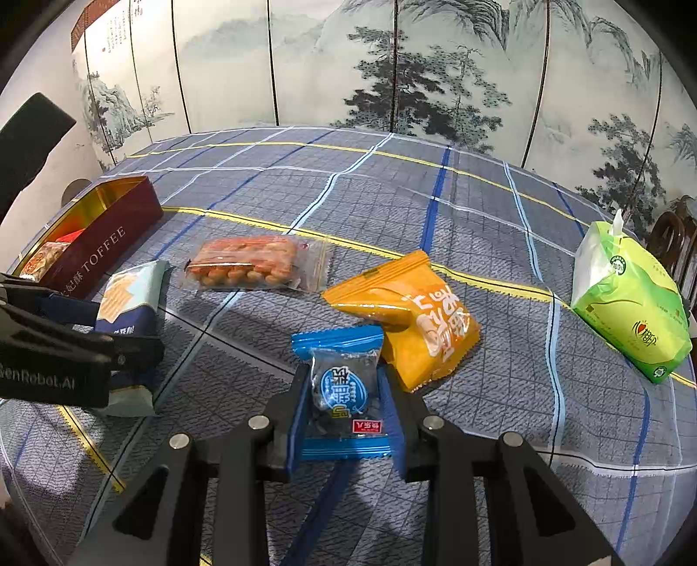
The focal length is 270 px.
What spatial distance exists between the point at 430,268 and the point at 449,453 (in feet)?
0.311

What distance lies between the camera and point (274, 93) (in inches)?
31.88

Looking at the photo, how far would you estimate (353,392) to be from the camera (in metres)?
0.102

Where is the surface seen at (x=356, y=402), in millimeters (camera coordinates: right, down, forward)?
(5, 40, 100)

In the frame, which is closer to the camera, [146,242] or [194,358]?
[194,358]

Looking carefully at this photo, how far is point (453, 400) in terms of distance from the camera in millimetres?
117

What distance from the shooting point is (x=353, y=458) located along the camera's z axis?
0.331 feet

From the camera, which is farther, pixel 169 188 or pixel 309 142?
pixel 309 142

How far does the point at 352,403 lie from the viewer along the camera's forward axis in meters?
0.100

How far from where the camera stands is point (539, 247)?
0.203 m

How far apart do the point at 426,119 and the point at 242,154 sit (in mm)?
677

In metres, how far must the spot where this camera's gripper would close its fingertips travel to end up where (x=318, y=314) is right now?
0.042

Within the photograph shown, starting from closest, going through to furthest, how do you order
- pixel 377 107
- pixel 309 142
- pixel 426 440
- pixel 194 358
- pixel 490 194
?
pixel 426 440 < pixel 194 358 < pixel 490 194 < pixel 309 142 < pixel 377 107

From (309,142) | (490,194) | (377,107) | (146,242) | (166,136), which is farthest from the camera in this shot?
(166,136)

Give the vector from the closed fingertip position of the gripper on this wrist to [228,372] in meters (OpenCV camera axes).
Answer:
(-0.062, 0.002, 0.001)

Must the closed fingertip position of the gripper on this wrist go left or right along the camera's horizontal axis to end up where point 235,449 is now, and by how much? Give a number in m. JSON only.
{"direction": "left", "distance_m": 0.031}

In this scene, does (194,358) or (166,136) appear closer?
(194,358)

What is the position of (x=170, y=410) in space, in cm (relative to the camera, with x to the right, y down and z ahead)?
(-9.3, 5.8, 11.3)

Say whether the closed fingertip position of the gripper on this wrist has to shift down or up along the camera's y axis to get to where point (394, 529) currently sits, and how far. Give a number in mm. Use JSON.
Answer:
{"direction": "down", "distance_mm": 58}

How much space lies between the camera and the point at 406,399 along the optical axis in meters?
0.088

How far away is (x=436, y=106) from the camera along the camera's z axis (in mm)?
664

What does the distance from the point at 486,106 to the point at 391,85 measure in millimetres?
320

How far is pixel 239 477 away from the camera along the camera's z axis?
0.170 feet

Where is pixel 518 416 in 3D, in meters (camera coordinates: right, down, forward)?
(0.090, 0.059, 0.108)

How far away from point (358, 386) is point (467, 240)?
0.147 metres

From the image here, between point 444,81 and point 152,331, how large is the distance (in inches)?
37.53

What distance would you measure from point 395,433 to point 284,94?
3.790 feet
